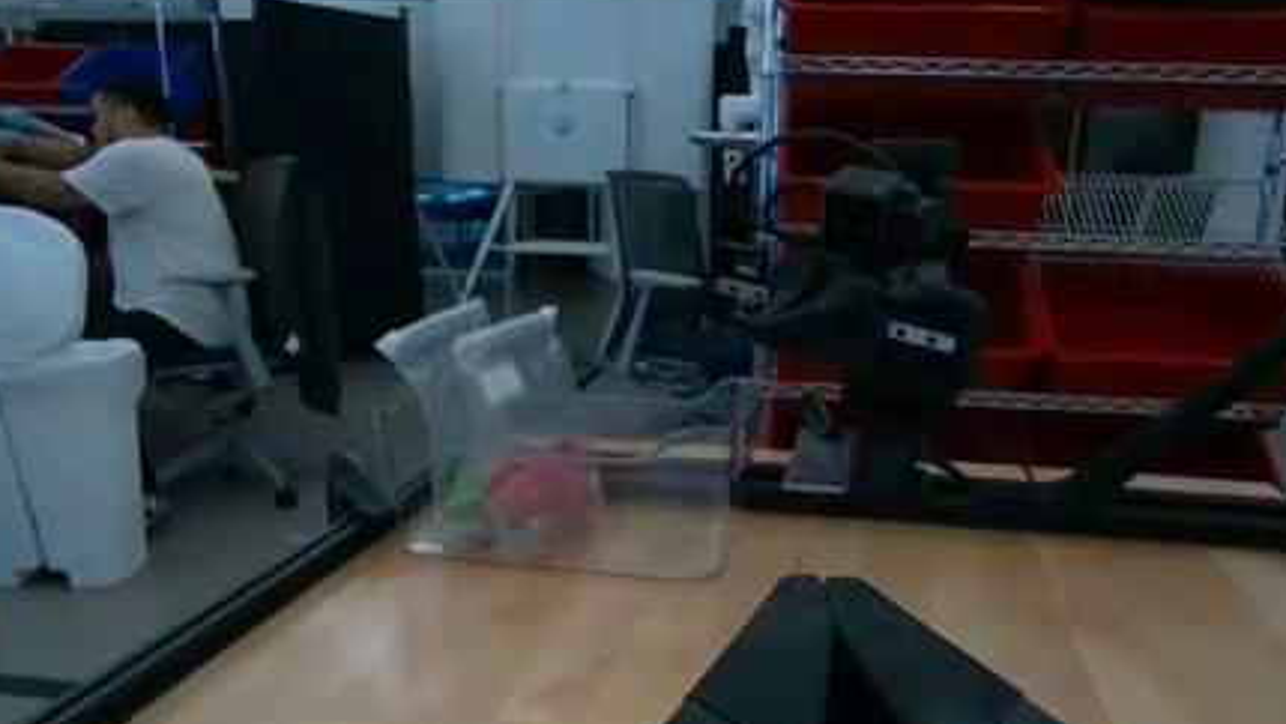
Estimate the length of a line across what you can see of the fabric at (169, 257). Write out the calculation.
Real size ≈ 58.3 cm
Edges: (123, 142), (205, 344)
Apparent size = √((205 - 123)² + (344 - 142)²) = 218 px
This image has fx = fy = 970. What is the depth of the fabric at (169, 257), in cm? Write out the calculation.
Depth = focal length · real size / apparent size = 970 · 58.3 / 218 = 259.4 cm
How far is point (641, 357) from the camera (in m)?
3.355
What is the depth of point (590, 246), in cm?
469.6
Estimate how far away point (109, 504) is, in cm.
234.9
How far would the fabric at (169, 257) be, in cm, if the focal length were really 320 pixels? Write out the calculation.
Depth = focal length · real size / apparent size = 320 · 58.3 / 218 = 85.6 cm
